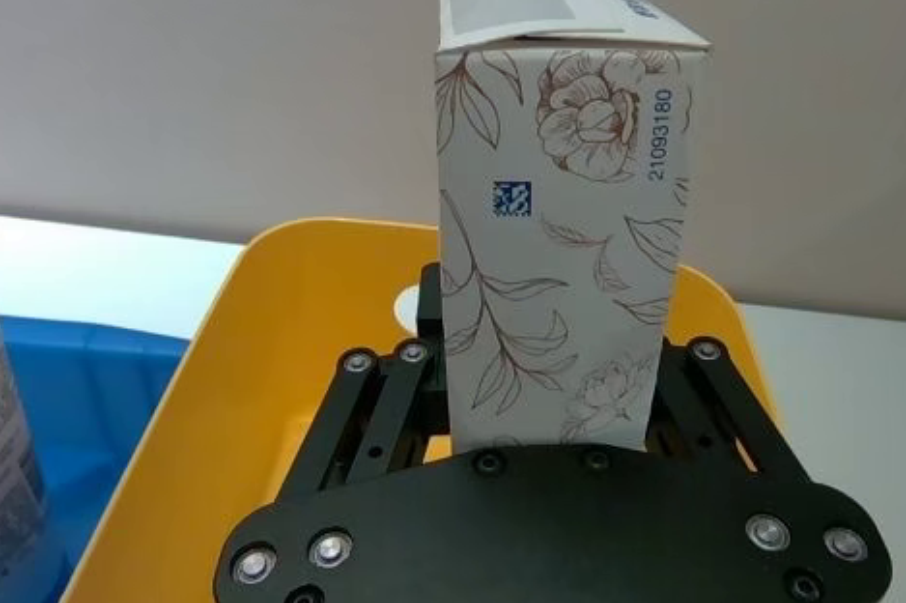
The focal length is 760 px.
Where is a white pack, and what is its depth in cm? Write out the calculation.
Pixel: (561, 227)
Edges: (439, 192), (688, 192)
Span in pixels = 688 - 439 = 249 px
True span: about 3.4 cm
Depth = focal length * true span / span in pixels = 760 * 3.4 / 249 = 10.4 cm
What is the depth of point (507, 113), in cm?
9.8
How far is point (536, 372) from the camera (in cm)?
11.7
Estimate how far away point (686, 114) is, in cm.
9.9
